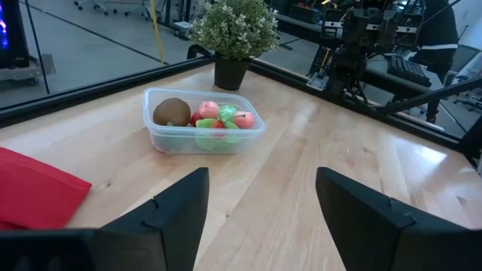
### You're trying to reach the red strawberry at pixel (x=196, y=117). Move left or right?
left

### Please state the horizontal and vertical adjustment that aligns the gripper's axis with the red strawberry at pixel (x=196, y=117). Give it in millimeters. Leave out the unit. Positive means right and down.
[-84, 46]

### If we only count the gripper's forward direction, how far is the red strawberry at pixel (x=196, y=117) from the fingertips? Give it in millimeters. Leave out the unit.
279

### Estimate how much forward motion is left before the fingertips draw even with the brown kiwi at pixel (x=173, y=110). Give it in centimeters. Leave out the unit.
25.5

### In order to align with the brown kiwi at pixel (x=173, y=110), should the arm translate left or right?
left

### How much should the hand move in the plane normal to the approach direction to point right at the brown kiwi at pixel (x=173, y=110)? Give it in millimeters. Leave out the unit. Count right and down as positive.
[-113, 29]

